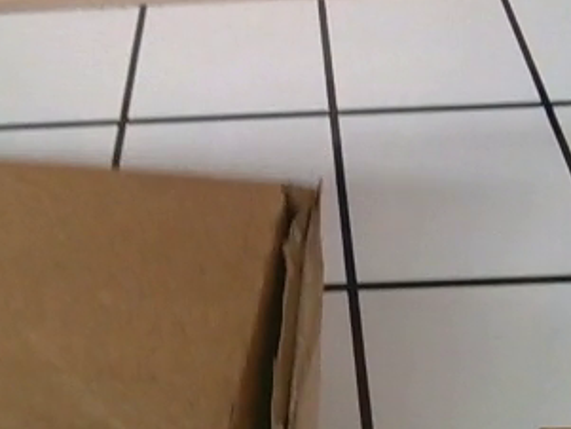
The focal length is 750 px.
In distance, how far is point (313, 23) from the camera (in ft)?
1.316

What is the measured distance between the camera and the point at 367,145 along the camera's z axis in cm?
33.8

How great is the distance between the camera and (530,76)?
0.367m

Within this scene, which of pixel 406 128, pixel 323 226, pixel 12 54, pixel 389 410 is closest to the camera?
pixel 389 410

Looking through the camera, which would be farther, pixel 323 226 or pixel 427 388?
pixel 323 226

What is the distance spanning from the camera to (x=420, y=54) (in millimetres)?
381

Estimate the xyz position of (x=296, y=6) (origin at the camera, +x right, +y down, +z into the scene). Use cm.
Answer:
(0.6, -11.5, 41.2)

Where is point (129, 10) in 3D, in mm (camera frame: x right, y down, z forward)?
(-87, -114, 415)

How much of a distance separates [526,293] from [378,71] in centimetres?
14.1

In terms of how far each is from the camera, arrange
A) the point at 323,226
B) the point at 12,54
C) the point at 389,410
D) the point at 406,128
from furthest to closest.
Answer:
1. the point at 12,54
2. the point at 406,128
3. the point at 323,226
4. the point at 389,410

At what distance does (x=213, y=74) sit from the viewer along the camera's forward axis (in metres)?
0.374

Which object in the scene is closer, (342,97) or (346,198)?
(346,198)

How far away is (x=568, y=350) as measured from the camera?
26.8cm

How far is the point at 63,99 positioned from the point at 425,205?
0.602 feet

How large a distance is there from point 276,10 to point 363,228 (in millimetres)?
161

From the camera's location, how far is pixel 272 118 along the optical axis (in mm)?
351

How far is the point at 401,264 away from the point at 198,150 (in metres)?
0.107

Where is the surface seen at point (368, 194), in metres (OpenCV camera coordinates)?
(0.035, -0.009, 0.319)

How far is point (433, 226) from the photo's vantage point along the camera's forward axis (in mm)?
306

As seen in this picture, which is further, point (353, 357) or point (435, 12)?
point (435, 12)

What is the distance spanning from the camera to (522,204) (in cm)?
31.3

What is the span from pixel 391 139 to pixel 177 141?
9.8cm

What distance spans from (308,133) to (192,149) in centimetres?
5.3
